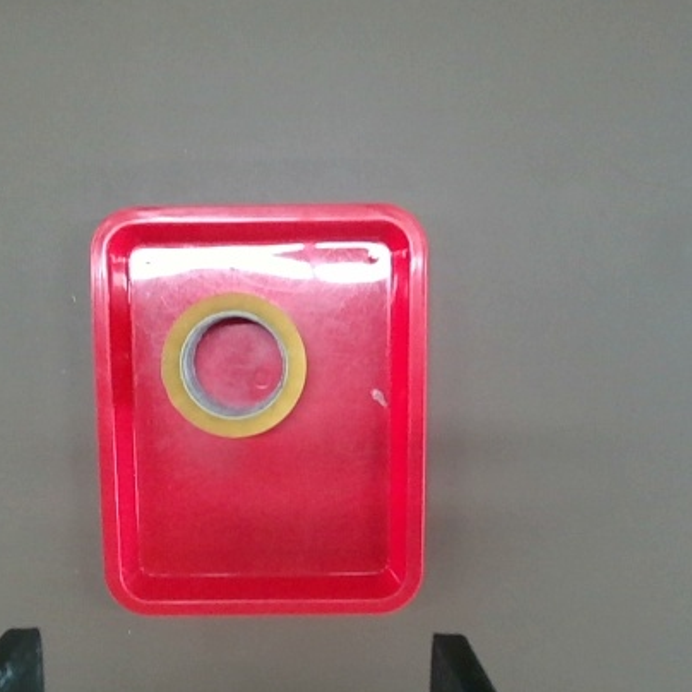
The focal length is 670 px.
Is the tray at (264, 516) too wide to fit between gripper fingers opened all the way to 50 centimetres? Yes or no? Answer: no
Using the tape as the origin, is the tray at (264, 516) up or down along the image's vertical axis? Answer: down
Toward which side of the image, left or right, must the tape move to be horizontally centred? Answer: right
